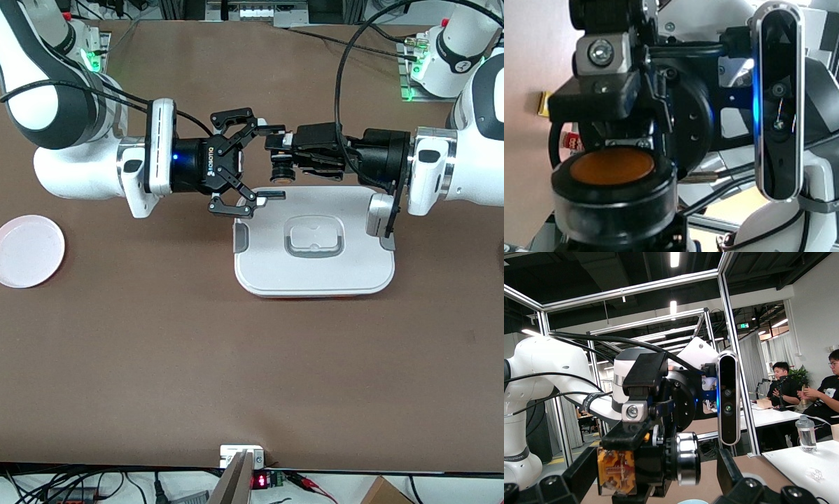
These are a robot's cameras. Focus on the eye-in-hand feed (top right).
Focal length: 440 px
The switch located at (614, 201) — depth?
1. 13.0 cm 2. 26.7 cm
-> 1. 13.0 cm
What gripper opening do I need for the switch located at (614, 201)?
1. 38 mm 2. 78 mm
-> 1. 38 mm
